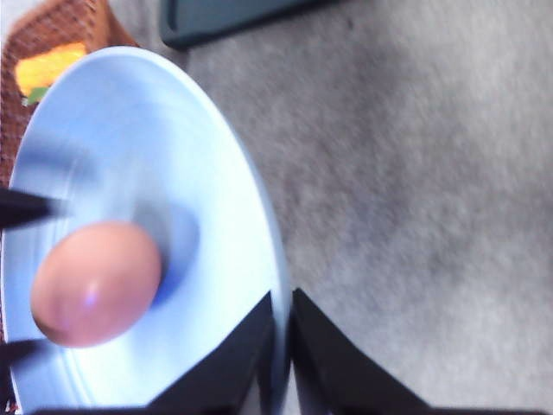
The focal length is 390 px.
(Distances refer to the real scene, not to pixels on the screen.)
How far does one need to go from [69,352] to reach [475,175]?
0.207m

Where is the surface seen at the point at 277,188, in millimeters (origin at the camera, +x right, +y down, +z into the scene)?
(-4, -10, 222)

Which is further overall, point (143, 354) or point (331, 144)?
point (331, 144)

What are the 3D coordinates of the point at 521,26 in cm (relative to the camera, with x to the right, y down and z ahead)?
(9.0, -6.8, 14.8)

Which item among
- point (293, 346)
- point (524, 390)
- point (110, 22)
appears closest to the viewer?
point (293, 346)

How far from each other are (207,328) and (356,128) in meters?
0.114

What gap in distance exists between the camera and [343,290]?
0.629 feet

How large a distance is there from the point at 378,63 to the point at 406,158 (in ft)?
0.160

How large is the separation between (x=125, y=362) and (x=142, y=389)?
0.017 meters

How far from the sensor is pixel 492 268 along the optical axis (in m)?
0.151

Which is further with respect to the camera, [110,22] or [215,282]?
[110,22]

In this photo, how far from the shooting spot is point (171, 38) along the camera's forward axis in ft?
0.939

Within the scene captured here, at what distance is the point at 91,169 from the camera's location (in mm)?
196

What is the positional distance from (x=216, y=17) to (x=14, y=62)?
225 mm

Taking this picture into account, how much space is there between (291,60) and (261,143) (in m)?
0.049

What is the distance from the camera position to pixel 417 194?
0.170m

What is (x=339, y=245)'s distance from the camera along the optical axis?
19.4 centimetres

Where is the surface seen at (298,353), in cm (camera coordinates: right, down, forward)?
(0.4, 3.6, 9.5)

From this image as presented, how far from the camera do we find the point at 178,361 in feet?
0.518

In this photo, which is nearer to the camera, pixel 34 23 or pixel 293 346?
pixel 293 346

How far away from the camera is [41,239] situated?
0.690 feet

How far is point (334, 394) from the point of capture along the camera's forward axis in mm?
68

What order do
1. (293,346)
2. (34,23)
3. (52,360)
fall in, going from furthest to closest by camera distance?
1. (34,23)
2. (52,360)
3. (293,346)
